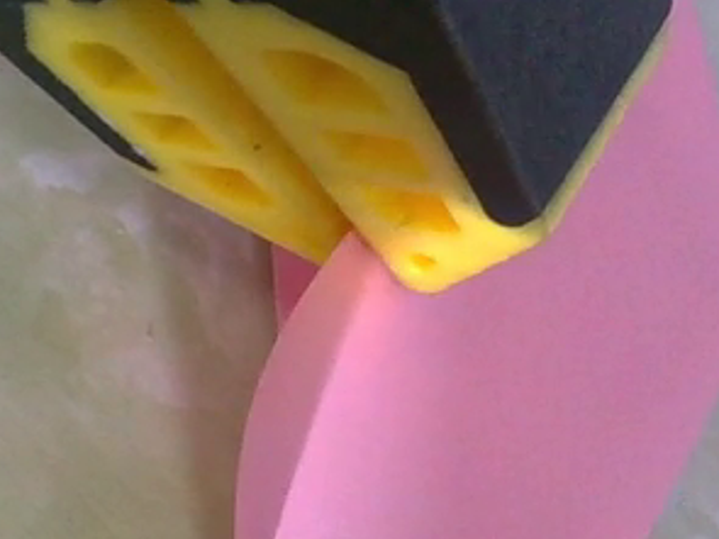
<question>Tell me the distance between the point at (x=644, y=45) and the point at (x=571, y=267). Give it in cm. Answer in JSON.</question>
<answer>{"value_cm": 8}</answer>
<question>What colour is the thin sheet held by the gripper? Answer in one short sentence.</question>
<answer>The sheet is pink.</answer>
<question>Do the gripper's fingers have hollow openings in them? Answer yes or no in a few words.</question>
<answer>Yes, they do.</answer>
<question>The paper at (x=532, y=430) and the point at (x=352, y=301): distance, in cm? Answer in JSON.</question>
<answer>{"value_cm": 6}</answer>
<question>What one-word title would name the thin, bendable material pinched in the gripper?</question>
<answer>Paper</answer>
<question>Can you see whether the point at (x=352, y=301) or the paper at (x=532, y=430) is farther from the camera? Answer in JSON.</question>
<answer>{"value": "paper at (x=532, y=430)"}</answer>
